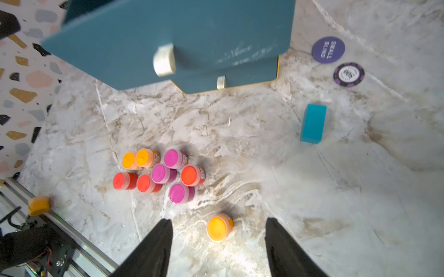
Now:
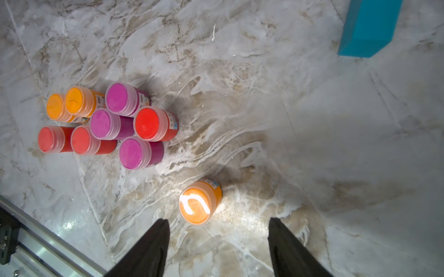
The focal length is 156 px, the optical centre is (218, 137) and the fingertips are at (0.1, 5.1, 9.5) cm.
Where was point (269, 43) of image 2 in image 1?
[261, 130]
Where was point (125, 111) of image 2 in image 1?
[175, 166]
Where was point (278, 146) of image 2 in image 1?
[268, 193]
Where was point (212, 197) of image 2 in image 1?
[228, 225]
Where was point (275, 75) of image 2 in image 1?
[266, 149]
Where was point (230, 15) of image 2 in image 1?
[239, 112]
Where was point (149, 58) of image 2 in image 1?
[189, 132]
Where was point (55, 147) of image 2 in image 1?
[124, 186]
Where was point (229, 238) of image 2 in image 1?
[237, 257]
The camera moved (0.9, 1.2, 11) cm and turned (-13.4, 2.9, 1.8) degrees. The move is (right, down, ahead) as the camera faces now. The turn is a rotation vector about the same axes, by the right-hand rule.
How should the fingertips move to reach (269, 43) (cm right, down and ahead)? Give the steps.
Match in image 1: (261, 130)
Lens distortion: small, but non-square pixels can throw off triangulation
Estimated depth ≈ 15.7 cm
Right of the camera ≈ 5.1 cm
Down from the camera ≈ -8.9 cm
Offset = (right, down, depth) - fingertips = (5.1, -8.9, 15.7) - (0.1, 5.1, 9.5) = (5.0, -14.0, 6.2) cm
Between the fingers? no
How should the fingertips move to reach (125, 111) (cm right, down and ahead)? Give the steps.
Match in image 1: (175, 166)
Lens distortion: small
Without the rotation = (175, 166) rotated by (13.4, -2.9, -1.8) degrees = (168, 131)
Disparity in x = 168 - 125 = 43 px
Pixels from centre = 168 - 218 = -50 px
Depth = (focal length × move right - pixels from centre × move ahead) / disparity = (156 × 0.9 - (-50) × 11) / 43 = (140.4 - (-550)) / 43 = 690.4 / 43 = 16.1 cm
Right of the camera ≈ -9.7 cm
Down from the camera ≈ -2.5 cm
Offset = (right, down, depth) - fingertips = (-9.7, -2.5, 16.1) - (0.1, 5.1, 9.5) = (-9.8, -7.6, 6.6) cm
Between the fingers? no
